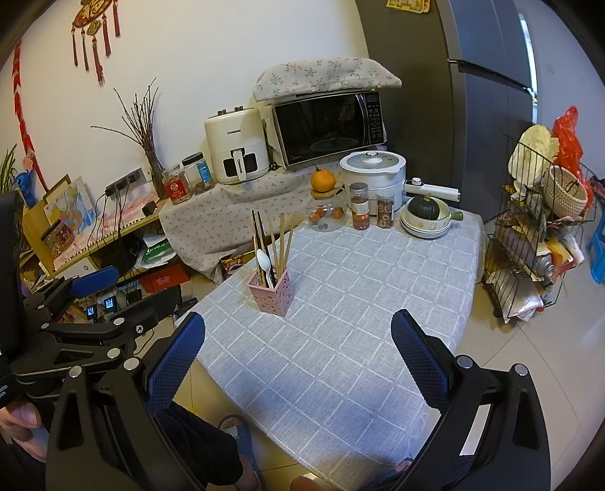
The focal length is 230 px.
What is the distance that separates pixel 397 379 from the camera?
1.198ft

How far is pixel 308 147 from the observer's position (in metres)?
0.833

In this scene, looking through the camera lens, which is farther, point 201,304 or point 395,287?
point 201,304

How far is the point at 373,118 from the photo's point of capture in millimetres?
814

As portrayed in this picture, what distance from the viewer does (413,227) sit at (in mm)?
640

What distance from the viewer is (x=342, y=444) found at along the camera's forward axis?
29.0cm

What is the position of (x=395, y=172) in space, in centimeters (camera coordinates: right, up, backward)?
(30.2, 24.2, -65.6)

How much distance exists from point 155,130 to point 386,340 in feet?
4.054

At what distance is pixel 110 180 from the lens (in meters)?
0.892

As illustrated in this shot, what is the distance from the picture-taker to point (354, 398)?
0.359m

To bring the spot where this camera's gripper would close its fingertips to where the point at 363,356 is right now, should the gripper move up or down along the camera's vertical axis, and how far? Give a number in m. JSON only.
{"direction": "down", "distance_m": 0.180}

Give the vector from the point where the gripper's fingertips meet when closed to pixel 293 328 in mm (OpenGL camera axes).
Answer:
(-12, -143, -385)

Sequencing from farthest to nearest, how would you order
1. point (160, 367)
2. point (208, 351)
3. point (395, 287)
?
1. point (395, 287)
2. point (208, 351)
3. point (160, 367)

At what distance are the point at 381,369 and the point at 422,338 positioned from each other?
0.380 m

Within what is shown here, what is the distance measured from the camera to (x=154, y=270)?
103.4cm

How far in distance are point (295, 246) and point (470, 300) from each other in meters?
0.546

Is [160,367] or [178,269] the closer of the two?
[160,367]

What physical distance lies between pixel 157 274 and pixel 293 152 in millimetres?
897

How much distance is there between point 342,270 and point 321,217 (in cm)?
26.5

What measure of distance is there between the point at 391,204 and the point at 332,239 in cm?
22.4

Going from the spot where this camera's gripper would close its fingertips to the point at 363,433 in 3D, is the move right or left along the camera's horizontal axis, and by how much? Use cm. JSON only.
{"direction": "right", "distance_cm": 11.1}

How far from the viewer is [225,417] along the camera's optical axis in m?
0.563

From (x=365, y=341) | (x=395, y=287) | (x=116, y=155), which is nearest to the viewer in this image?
(x=365, y=341)

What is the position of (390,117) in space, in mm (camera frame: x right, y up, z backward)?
(480, 696, -1012)

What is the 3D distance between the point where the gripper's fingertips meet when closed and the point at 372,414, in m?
0.348

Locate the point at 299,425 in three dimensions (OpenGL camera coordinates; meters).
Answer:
(0.002, -0.319, -0.335)

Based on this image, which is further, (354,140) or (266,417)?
(354,140)
